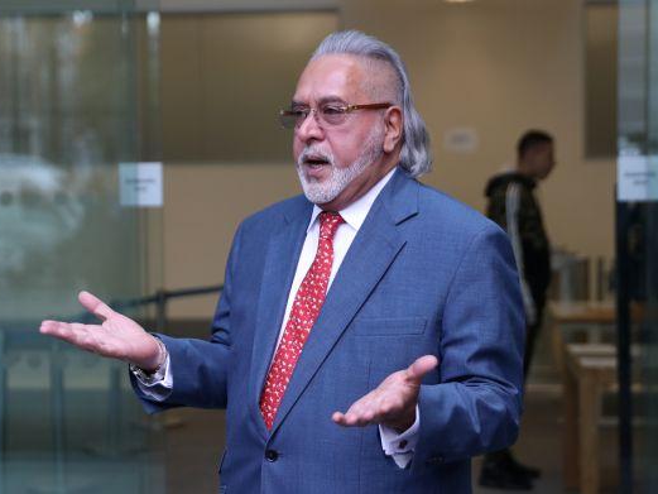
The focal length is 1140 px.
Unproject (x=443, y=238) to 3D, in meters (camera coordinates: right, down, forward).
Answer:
(0.20, -0.02, 2.00)

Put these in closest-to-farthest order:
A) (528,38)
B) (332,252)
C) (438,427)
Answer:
(438,427) < (332,252) < (528,38)

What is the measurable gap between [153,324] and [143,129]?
0.80m

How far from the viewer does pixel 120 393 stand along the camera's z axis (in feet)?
14.2

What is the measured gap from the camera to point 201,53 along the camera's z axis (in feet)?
29.0

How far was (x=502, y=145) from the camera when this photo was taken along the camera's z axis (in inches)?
354

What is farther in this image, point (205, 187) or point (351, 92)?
point (205, 187)

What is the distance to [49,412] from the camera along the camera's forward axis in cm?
436

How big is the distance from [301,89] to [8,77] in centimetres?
254

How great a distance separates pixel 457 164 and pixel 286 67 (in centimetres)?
177

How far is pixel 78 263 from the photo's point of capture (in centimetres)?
435

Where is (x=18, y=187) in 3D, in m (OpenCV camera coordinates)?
(-1.18, -0.23, 4.33)

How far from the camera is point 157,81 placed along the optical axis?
4380 millimetres

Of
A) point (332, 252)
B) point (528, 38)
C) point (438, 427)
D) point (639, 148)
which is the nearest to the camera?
point (438, 427)

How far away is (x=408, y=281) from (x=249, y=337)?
1.12 feet

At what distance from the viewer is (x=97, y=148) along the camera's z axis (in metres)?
4.30

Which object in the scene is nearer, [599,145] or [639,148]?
[639,148]

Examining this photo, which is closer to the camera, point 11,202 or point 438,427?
point 438,427

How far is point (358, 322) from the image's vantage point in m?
1.97

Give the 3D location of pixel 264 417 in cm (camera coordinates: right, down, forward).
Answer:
(-12, 31, 205)

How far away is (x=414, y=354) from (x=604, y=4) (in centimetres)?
748

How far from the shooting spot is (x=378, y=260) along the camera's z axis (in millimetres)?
2006

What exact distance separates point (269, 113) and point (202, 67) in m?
0.85
